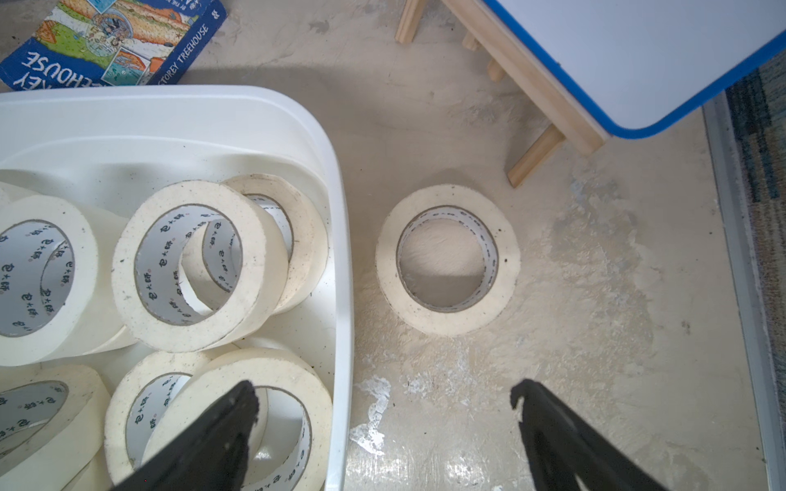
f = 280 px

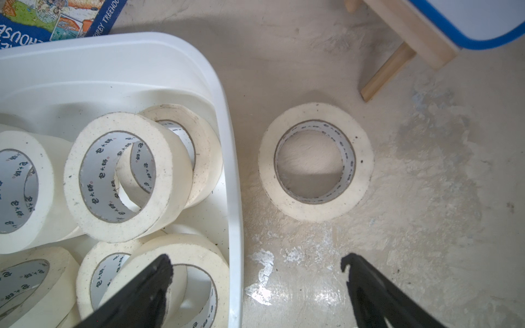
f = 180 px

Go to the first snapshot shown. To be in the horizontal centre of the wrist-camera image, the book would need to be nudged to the right.
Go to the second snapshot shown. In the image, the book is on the left.
